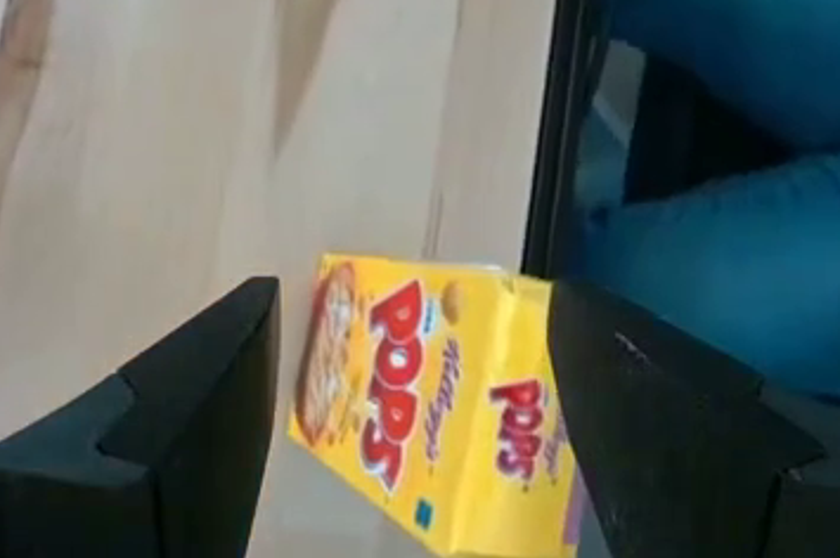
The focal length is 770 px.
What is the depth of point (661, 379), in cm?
7.5
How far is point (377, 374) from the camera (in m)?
0.25
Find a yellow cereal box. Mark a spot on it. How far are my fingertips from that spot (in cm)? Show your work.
Where the fingertips would meet: pixel (427, 316), depth ≈ 11.0 cm
Yellow cereal box: pixel (427, 403), depth ≈ 21.7 cm
Ahead = object depth - fingertip depth = 21.7 - 11.0 = 10.7 cm
Right of the fingertips ≈ 1.0 cm
Down from the fingertips ≈ 4.3 cm
Straight-line distance = √(ahead² + right² + down²) = √(10.7² + 1.0² + 4.3²) = 11.6 cm
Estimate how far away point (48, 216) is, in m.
0.27
